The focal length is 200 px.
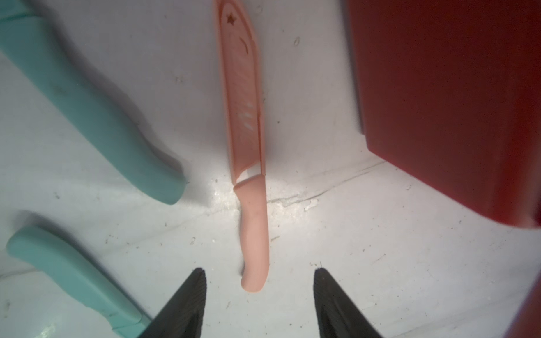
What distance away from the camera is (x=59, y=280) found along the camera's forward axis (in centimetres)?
10.4

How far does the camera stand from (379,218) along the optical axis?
0.156 meters

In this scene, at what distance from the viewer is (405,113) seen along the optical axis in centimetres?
8.1

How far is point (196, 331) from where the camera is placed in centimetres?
8.1

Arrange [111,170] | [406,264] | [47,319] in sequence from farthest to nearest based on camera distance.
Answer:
[406,264] → [47,319] → [111,170]

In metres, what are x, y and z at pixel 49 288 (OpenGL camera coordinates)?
(-0.135, -0.069, -0.114)

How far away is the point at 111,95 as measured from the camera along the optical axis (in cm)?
8.4

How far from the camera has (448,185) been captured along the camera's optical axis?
0.246 ft

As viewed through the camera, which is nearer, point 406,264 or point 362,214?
point 362,214

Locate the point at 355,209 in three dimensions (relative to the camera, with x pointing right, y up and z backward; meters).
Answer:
(0.062, -0.028, -0.146)

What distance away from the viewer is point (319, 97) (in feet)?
0.352

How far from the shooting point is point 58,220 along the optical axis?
3.94 inches

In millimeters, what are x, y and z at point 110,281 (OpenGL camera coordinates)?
(-104, -68, -123)

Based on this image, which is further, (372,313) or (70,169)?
(372,313)

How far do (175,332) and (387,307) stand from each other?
235mm

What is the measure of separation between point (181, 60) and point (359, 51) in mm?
80

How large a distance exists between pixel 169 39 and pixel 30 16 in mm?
46

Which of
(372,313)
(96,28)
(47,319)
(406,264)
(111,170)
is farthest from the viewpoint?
(372,313)

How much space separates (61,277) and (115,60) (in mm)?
114

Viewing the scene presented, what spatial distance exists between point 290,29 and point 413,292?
26.0cm

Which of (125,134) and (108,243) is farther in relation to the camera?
(108,243)

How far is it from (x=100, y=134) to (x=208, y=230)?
75 millimetres

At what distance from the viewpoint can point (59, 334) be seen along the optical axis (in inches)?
5.10
